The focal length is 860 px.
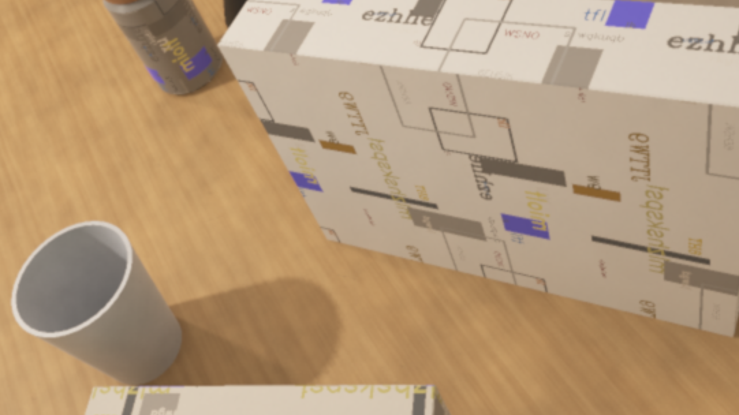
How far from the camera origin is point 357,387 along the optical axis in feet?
1.595

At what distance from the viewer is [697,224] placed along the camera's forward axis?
0.444 m

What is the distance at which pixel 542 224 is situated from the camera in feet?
1.652

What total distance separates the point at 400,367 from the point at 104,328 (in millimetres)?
194

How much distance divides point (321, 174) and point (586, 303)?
19.0 cm

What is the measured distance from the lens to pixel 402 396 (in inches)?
18.71

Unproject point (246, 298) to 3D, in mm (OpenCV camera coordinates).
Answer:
(-92, 68, 635)

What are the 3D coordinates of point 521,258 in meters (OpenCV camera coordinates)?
(0.095, 0.032, 0.547)

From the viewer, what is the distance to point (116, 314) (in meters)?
0.541

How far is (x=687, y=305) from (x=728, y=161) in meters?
0.141

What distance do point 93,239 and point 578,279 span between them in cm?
32.7

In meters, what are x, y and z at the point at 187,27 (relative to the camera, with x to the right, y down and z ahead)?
(-0.159, -0.157, 0.741)

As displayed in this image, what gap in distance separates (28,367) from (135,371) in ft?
0.382

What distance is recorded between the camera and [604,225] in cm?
47.9

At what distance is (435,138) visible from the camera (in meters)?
0.476

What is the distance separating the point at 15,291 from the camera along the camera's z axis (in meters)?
0.562

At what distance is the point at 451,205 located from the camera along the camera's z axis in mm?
529
